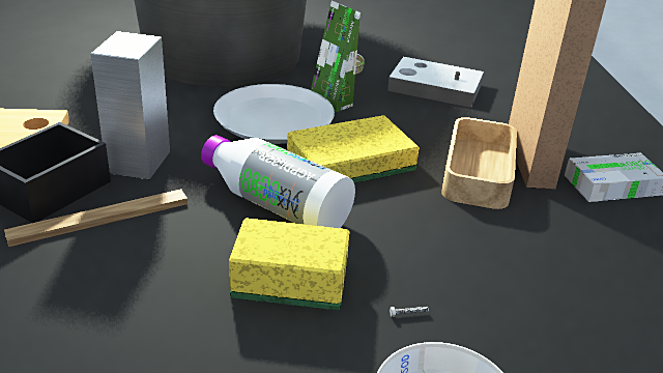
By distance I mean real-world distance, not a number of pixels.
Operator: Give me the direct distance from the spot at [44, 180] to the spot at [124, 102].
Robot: 10 cm
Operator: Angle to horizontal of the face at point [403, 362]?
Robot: 78 degrees
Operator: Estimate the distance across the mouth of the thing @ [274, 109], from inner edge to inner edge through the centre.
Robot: 13 cm
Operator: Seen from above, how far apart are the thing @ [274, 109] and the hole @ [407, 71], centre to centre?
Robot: 19 cm
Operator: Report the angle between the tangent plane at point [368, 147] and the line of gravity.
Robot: 90 degrees
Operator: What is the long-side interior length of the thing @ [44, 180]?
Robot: 8 cm
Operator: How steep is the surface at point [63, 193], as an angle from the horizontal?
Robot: 90 degrees
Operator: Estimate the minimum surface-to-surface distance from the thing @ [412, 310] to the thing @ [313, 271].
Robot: 4 cm
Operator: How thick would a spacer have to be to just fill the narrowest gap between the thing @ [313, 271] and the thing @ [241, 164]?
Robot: 2 cm
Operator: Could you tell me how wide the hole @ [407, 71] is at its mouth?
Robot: 2 cm
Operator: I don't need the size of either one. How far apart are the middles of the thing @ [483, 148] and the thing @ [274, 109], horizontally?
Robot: 23 cm
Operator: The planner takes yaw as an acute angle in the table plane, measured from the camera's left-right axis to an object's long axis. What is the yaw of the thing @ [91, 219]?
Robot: 29 degrees
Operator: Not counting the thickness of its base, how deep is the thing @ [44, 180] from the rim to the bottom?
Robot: 4 cm
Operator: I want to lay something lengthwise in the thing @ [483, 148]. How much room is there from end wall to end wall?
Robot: 12 cm
